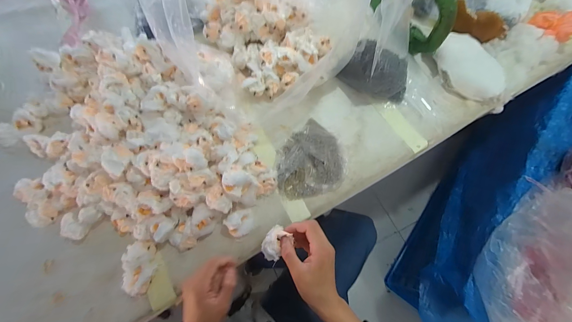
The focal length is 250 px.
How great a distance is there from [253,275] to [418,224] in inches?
30.56

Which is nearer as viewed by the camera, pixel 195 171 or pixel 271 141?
pixel 195 171

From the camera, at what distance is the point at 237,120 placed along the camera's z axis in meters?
0.561

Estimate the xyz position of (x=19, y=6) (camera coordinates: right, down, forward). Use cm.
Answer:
(-76.4, -44.1, 72.1)

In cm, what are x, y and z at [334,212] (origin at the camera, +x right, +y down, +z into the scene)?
(13.6, 14.5, 70.4)

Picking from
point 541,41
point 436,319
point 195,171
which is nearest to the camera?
point 195,171

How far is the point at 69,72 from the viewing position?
60.5 cm

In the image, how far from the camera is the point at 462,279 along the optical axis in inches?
26.05

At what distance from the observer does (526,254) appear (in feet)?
2.058

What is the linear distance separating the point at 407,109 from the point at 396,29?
18.4 cm

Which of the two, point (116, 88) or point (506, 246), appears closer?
point (116, 88)

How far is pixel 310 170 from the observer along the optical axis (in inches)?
21.96

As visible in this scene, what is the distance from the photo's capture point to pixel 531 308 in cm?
56.7

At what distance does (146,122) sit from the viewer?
54.6 centimetres

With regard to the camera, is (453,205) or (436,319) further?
(453,205)

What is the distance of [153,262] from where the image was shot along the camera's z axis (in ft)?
1.613

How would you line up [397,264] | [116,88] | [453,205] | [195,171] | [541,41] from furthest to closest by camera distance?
[397,264] > [453,205] > [541,41] > [116,88] > [195,171]

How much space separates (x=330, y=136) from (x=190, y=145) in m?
0.295

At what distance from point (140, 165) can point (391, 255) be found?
1091 mm

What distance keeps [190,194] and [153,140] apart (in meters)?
0.138

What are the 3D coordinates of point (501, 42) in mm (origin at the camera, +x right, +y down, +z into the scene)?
(542, -296, 631)

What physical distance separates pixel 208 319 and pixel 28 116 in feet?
2.046

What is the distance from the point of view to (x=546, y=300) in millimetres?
570
